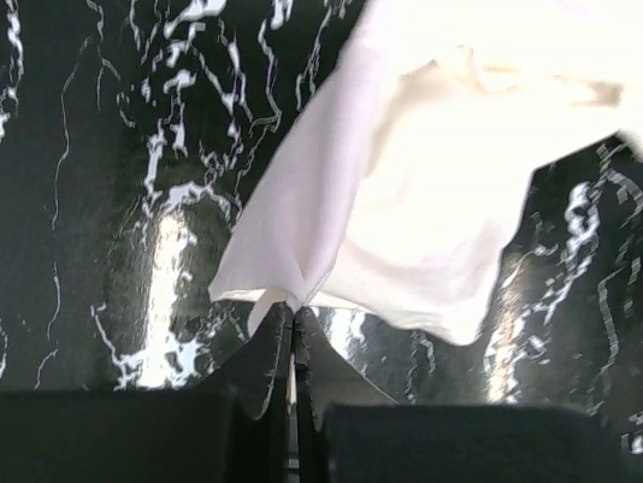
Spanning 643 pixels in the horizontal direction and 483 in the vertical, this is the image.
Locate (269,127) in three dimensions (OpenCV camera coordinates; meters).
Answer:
(-0.037, -0.080, 0.330)

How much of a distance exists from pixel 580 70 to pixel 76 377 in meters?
0.407

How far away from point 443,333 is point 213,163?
0.202 meters

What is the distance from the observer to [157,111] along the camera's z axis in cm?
32.0

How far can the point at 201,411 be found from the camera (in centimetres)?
3.3

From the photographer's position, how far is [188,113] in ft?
1.060

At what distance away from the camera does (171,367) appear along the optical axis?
12.87 inches

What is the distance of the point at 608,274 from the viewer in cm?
36.8

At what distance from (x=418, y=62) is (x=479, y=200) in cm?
10.1

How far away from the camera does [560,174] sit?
360 mm

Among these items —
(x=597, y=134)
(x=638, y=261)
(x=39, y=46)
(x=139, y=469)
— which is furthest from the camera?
(x=638, y=261)

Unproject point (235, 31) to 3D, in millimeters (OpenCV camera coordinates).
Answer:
(-60, -145, 325)

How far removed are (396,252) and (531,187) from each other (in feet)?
0.413

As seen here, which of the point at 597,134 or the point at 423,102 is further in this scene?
the point at 597,134

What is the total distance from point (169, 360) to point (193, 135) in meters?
0.159

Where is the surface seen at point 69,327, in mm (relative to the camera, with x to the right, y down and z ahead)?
(-176, 60, 317)

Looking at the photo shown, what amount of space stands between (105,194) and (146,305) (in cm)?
8.2

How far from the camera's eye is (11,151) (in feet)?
1.011

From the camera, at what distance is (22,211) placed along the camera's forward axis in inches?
12.22

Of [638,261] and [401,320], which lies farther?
[638,261]

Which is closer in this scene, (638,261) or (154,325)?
(154,325)

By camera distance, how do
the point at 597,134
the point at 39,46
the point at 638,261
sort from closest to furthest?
the point at 39,46, the point at 597,134, the point at 638,261

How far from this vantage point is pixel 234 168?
328 millimetres
